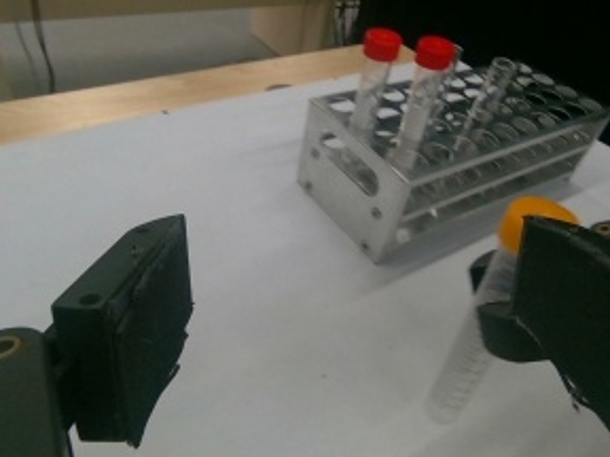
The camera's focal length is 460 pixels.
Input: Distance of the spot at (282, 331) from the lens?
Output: Depth: 27 cm.
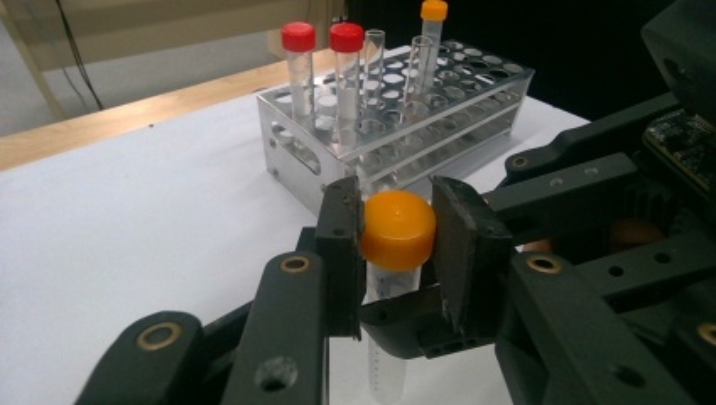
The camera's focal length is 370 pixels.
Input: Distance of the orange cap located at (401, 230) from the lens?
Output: Depth: 10 cm.
